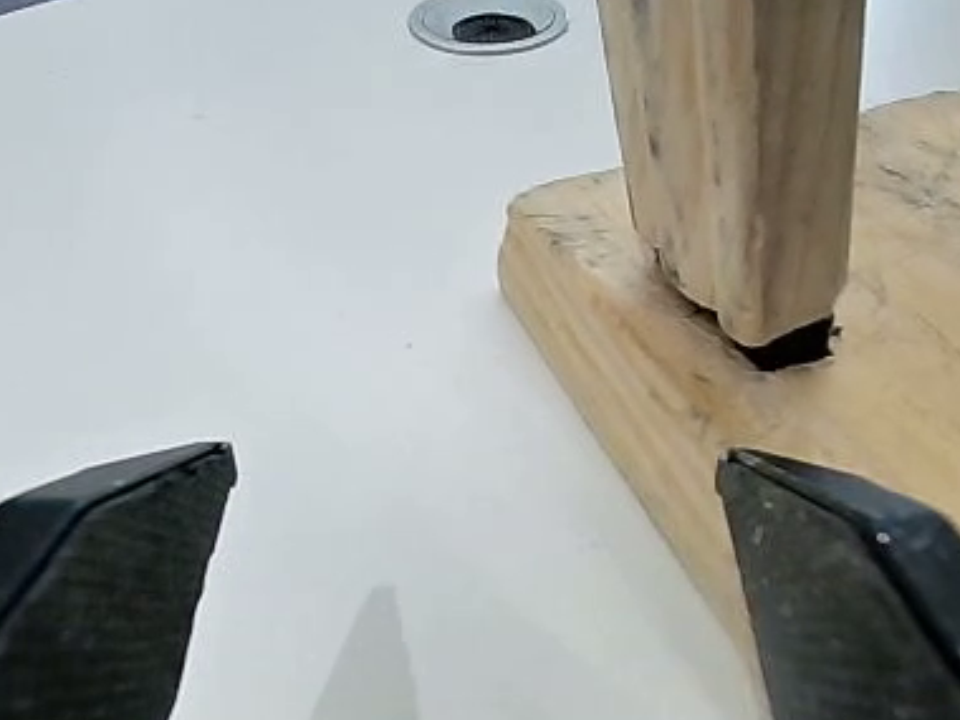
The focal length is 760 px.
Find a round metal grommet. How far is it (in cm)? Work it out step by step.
Position in the image: (473, 18)
Opposite edges: (410, 21), (567, 21)
Size in the image = 567 - 410 = 157 px
Real size: about 5.8 cm
Distance from the camera = focal length * real size / size in the image = 760 * 5.8 / 157 = 28.1 cm
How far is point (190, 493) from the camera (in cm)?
8.9
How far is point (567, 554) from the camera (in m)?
0.135
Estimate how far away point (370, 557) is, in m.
0.134
